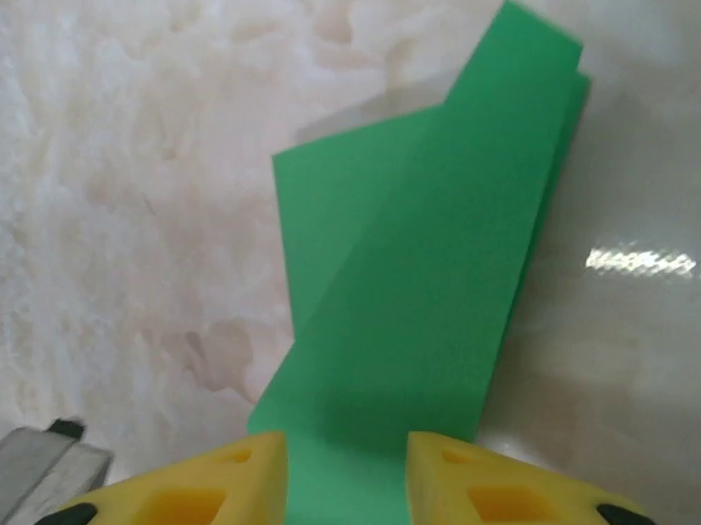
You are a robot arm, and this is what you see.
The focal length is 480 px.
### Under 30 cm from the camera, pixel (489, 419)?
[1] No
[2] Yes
2

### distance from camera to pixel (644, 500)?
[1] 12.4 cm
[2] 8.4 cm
2

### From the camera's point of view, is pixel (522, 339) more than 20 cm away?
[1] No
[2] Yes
1

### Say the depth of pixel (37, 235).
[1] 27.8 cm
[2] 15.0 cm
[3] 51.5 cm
1

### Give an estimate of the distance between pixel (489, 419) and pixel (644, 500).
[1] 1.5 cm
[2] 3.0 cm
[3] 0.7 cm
2

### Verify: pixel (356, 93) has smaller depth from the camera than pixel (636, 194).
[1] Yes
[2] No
2

